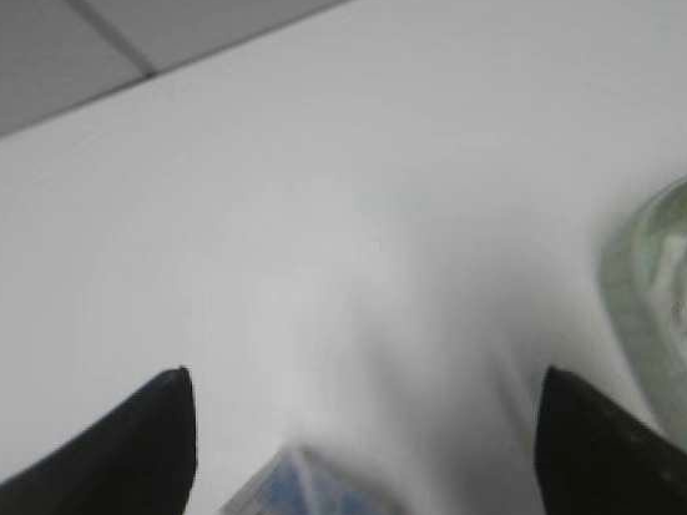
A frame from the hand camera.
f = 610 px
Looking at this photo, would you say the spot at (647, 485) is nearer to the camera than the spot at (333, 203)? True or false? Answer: True
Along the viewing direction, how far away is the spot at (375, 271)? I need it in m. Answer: Roughly 0.33 m from the viewpoint.
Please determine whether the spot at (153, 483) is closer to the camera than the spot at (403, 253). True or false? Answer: True
